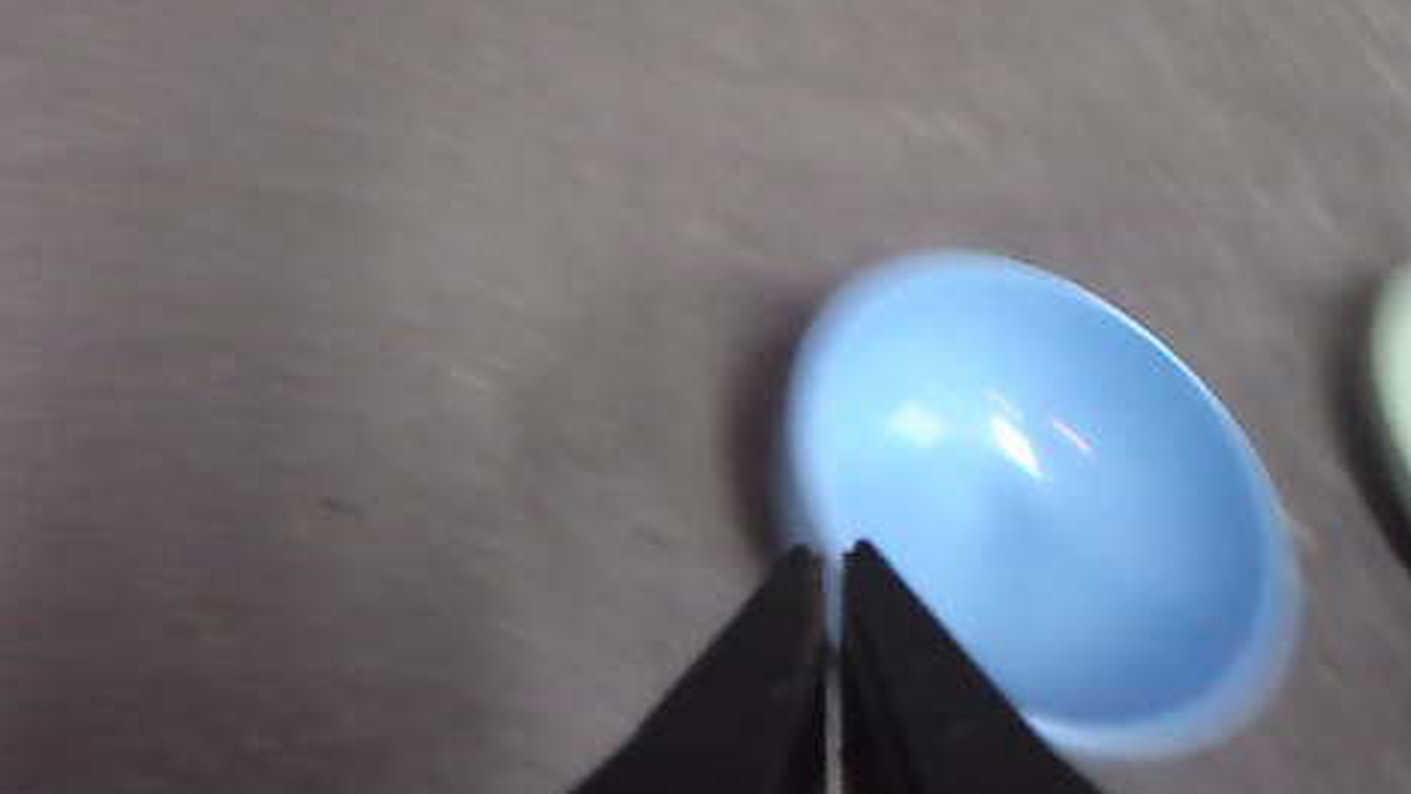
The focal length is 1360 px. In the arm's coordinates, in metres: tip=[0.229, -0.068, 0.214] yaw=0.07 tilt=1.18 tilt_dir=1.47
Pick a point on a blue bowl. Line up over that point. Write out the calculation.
Blue bowl: pixel (1042, 497)
Going straight down, the gripper lands: below the picture
Gap right in the picture ≈ 0.133 m
Gap up in the picture ≈ 0.159 m
Picture right, in the arm's axes = (cos(yaw), sin(yaw)) = (cos(0.07), sin(0.07)) = (0.998, 0.070)
Picture up, in the arm's axes = (-sin(yaw), cos(yaw)) = (-0.070, 0.998)
Move = gap right × picture right + gap up × picture up = 0.133 × (0.998, 0.070) + 0.159 × (-0.070, 0.998) = (0.122, 0.168) m
Goal = tip + move = (0.229, -0.068) + (0.122, 0.168) = (0.351, 0.100) m
Length of the move = √(0.122² + 0.168²) = 0.208 m
Lined up to begin with (within 0.02 m)? 0.208 ≥ 0.02, so no
